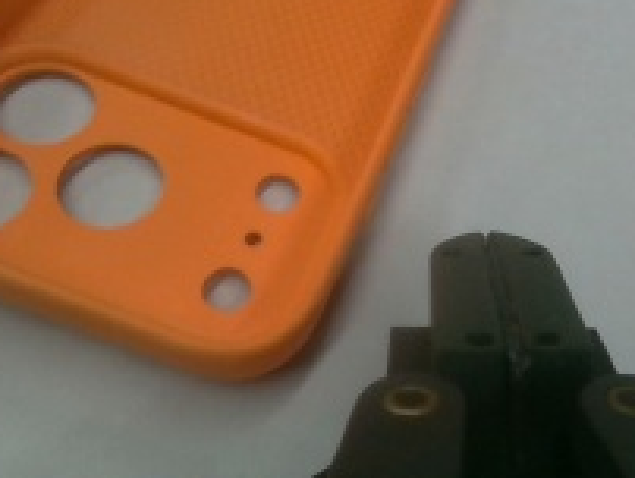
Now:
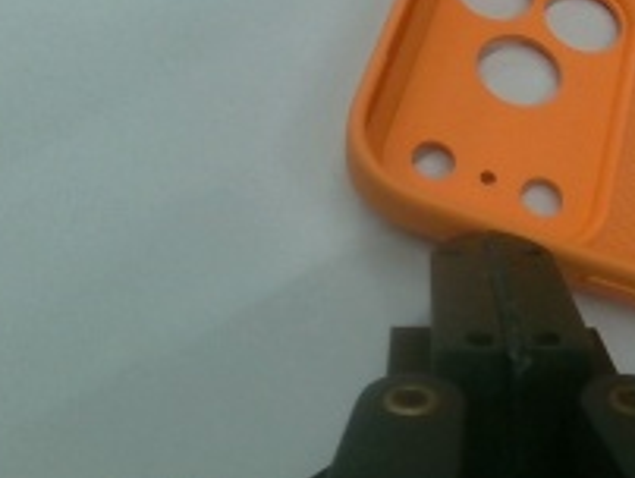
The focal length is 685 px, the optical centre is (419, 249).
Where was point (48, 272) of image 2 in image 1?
out of view
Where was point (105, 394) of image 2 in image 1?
out of view
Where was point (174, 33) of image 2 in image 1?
out of view
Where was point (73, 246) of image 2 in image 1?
out of view
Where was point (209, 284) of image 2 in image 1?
out of view
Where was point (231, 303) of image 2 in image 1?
out of view
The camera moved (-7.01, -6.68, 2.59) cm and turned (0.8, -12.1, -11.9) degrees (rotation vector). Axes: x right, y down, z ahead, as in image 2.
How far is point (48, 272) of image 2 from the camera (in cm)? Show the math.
In image 1: out of view, so can't triangulate
Depth: about 11.0 cm
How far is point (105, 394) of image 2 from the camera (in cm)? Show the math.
In image 1: out of view, so can't triangulate
Depth: about 10.4 cm
